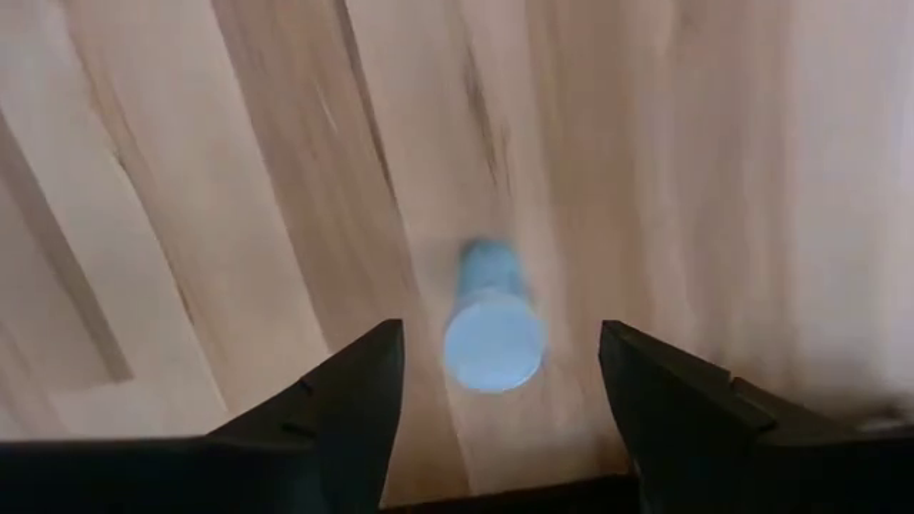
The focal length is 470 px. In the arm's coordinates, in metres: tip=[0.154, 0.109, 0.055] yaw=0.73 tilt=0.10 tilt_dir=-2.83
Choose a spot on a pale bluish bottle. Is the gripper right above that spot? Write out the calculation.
Pale bluish bottle: at (491, 336)
Going straight down, the gripper lands at: (510, 317)
Error right in the image: about -0.005 m
Error up in the image: about -0.005 m
Image right, in the arm's axes = (cos(yaw), sin(yaw)) = (cos(0.73), sin(0.73)) = (0.745, 0.667)
Image up, in the arm's axes = (-sin(yaw), cos(yaw)) = (-0.667, 0.745)
Move = error right * image right + error up * image up = -0.005 * (0.745, 0.667) + (-0.005) * (-0.667, 0.745) = (0.000, -0.007) m
Target = tip + move = (0.154, 0.109) + (0.000, -0.007) = (0.154, 0.102) m
Length of the move = sqrt(0.000^2 + (-0.007)^2) = 0.007 m
Lined up (within 0.02 m)? 0.007 < 0.02, so yes
